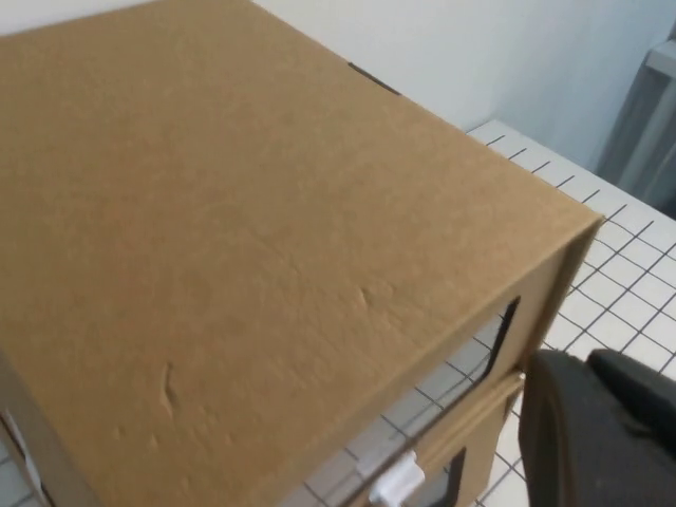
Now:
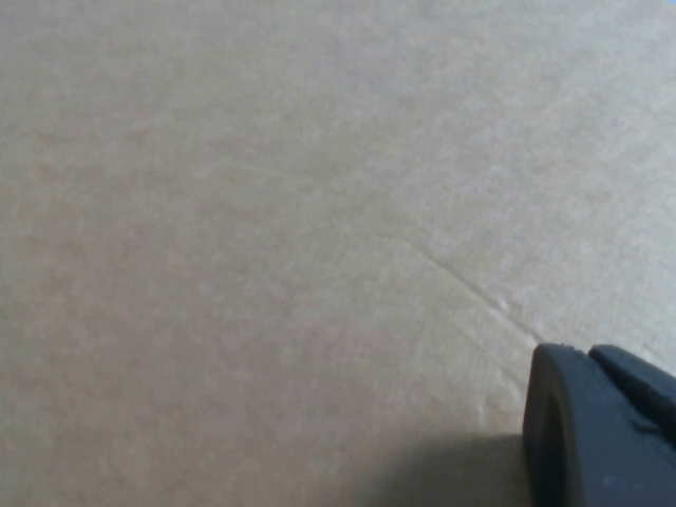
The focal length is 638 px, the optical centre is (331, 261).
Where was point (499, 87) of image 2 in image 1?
[321, 156]
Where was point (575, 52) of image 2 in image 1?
[371, 139]
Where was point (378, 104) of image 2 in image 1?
[254, 162]
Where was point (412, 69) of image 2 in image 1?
[277, 145]
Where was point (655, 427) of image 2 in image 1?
on the gripper
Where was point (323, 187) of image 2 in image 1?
[216, 198]
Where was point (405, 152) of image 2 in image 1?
[261, 184]
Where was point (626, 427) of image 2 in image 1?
on the gripper
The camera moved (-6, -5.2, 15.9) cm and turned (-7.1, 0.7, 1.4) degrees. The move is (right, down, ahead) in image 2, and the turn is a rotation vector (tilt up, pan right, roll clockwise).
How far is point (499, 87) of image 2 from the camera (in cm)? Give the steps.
Match in image 1: (321, 156)
Lens distortion: small
Corrected for the turn = (321, 156) rotated by (7.1, -0.7, -1.4) degrees = (309, 73)
Disparity in x = 309 − 499 = -190 px
Pixels from centre = 309 − 331 = -22 px
Depth = (focal length × move right − pixels from centre × move ahead) ÷ disparity = (638 × (-6) − (-22) × 15.9) ÷ (-190) = (-3828 − (-349.8)) ÷ (-190) = -3478.2 ÷ (-190) = 18.3 cm
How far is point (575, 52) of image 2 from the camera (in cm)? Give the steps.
Match in image 1: (371, 139)
Lens distortion: small
Corrected for the turn = (371, 139) rotated by (7.1, -0.7, -1.4) degrees = (360, 54)
Disparity in x = 360 − 575 = -215 px
Pixels from centre = 360 − 331 = 29 px
Depth = (focal length × move right − pixels from centre × move ahead) ÷ disparity = (638 × (-6) − 29 × 15.9) ÷ (-215) = (-3828 − 461.1) ÷ (-215) = -4289.1 ÷ (-215) = 19.9 cm
